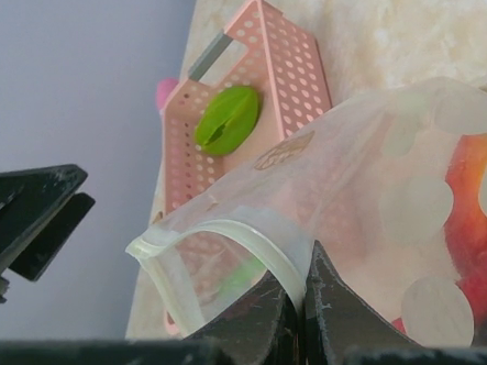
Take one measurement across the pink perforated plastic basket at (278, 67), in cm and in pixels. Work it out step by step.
True size ≈ 21.9 cm
Edges: (163, 137), (313, 37)
Size in the image = sqrt((313 - 163)^2 + (137 - 37)^2) = 180 px
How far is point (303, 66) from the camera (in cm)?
47.5
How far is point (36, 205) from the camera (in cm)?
28.9
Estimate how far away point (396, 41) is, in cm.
43.6
